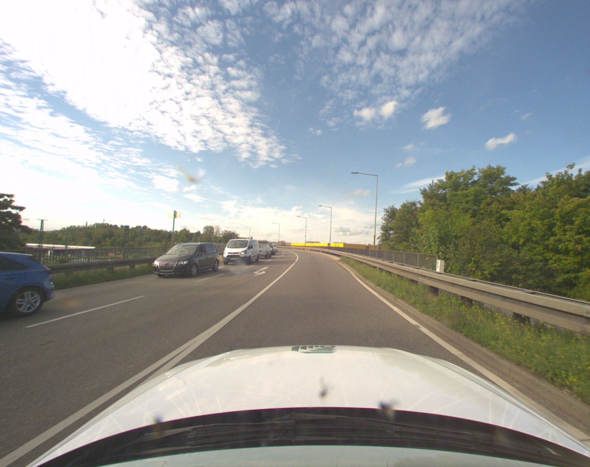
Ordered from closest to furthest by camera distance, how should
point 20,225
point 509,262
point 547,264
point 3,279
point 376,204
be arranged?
point 3,279 < point 509,262 < point 547,264 < point 20,225 < point 376,204

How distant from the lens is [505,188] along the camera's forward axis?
23.2 m

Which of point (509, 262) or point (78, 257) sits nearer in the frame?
point (509, 262)

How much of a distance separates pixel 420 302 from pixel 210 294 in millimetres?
5958

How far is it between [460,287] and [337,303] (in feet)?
9.64

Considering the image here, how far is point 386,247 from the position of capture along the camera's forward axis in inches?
985

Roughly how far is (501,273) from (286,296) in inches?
373

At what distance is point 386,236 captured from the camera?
26600 millimetres

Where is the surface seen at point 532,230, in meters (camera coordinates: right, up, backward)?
(10.75, 0.16, -11.60)

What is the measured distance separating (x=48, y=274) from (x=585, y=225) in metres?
18.4

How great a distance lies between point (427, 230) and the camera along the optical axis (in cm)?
1353

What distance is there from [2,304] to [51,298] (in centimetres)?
97

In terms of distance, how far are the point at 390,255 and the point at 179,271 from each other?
14836 millimetres

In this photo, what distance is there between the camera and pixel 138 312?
6.32m

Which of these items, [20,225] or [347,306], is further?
[20,225]

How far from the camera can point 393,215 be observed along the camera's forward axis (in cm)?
2671

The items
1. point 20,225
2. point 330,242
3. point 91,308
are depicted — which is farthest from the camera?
point 330,242

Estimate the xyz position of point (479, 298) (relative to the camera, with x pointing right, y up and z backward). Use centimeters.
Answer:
(304, -104, -423)

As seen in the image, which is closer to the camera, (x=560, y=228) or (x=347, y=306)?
(x=347, y=306)

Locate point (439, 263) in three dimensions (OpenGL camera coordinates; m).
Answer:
(6.44, -1.31, -11.57)

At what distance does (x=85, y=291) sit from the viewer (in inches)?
364

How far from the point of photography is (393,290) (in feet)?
24.0

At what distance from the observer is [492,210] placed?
1912cm
